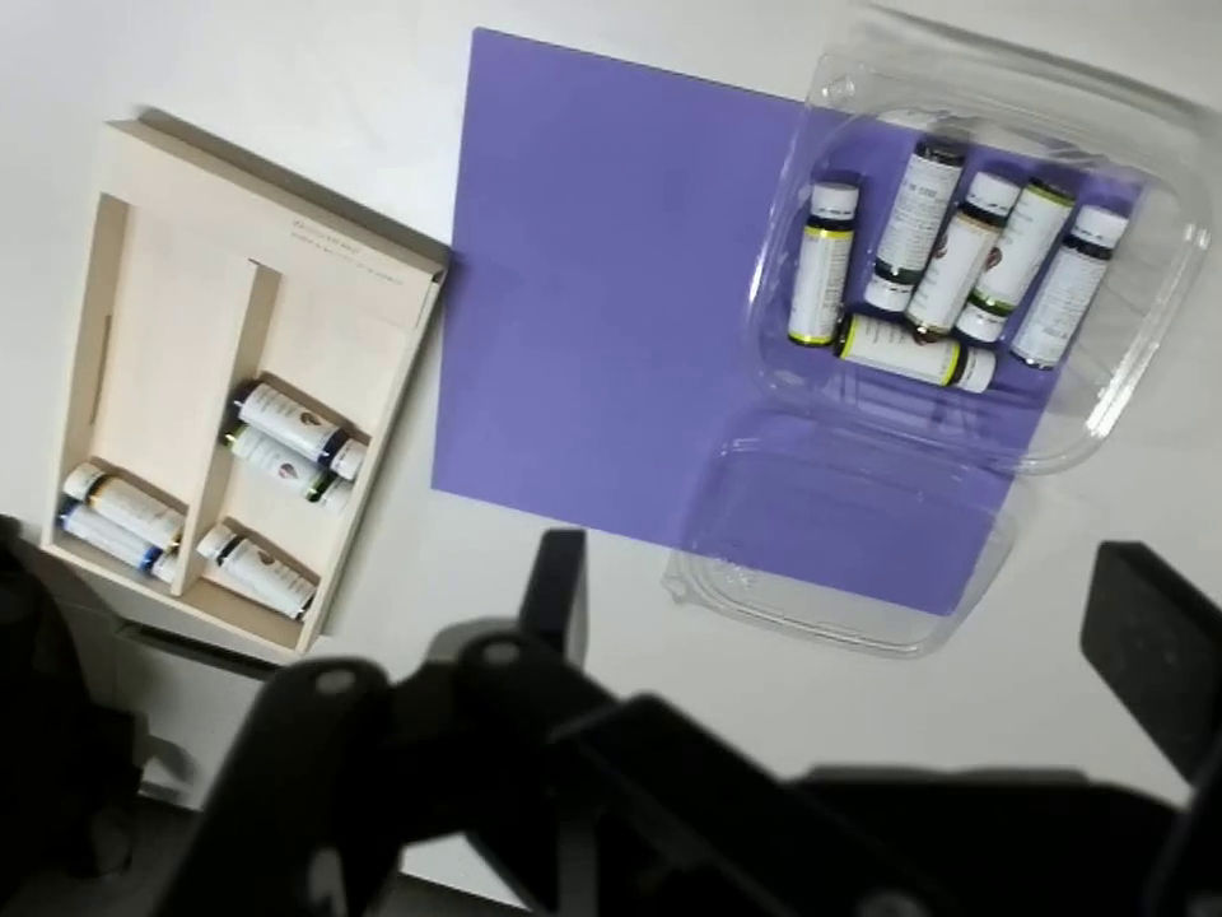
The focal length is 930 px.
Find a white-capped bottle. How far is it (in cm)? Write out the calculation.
Location: (1083, 256)
Edges: (1029, 365), (1107, 210)
Size in the image = √((1107 − 1029)² + (365 − 210)²) = 174 px
True size ≈ 7.9 cm
Distance from the camera = focal length × true size / size in the image = 930 × 7.9 / 174 = 42.2 cm
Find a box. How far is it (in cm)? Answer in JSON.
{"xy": [251, 282], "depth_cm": 50.6}
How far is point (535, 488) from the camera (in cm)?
56.2
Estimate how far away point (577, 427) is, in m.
0.54
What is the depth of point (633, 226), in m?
0.48
